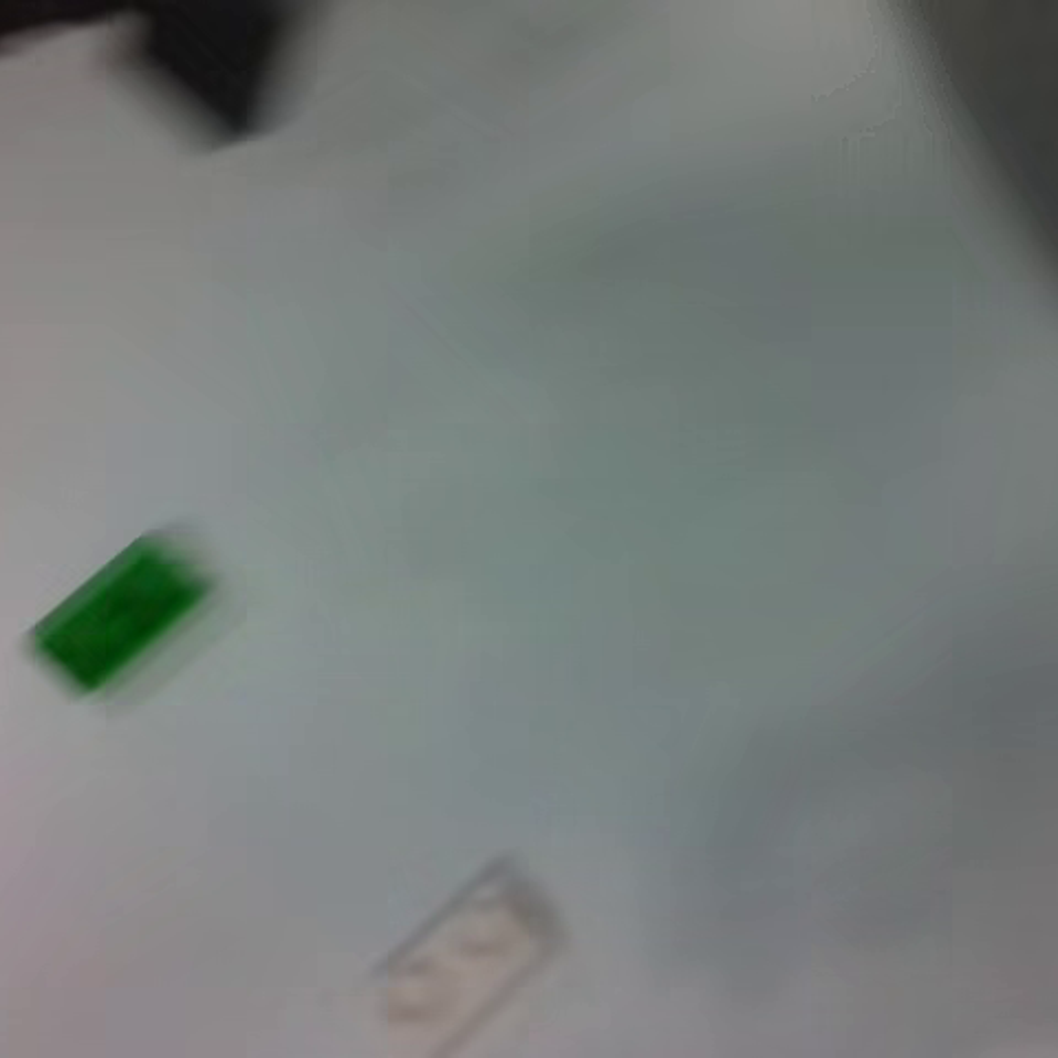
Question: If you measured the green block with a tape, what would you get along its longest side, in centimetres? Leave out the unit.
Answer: 3.3

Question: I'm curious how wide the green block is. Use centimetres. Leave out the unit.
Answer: 1.8

